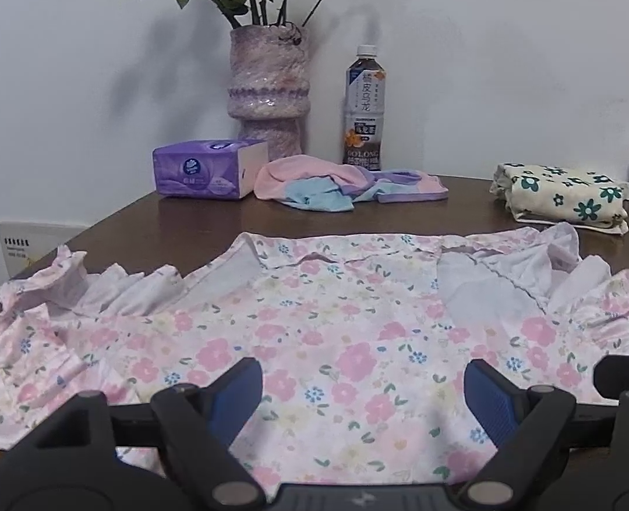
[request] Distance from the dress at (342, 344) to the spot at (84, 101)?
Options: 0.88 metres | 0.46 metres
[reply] 0.88 metres
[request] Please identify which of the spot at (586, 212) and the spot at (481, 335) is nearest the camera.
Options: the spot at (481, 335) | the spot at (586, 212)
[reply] the spot at (481, 335)
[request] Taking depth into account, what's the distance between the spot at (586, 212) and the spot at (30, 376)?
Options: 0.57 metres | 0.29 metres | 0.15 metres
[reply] 0.57 metres
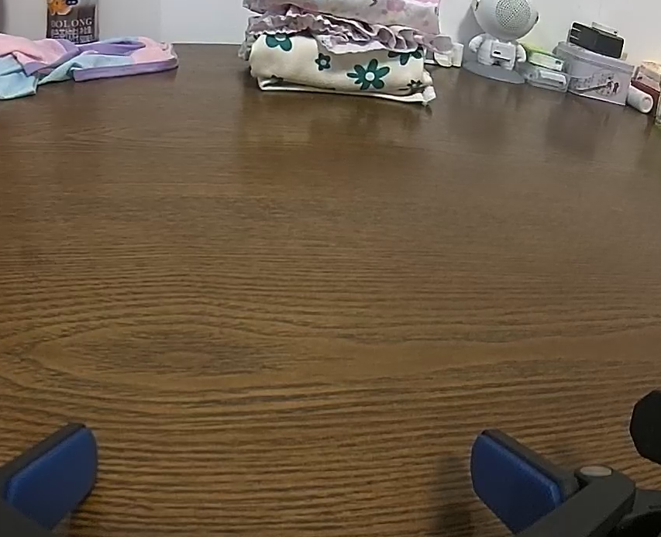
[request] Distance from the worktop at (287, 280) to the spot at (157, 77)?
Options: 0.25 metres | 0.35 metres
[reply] 0.35 metres
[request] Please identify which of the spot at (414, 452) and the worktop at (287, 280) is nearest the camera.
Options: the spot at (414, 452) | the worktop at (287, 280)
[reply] the spot at (414, 452)
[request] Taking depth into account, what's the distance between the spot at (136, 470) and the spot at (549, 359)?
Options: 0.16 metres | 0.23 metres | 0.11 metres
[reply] 0.16 metres
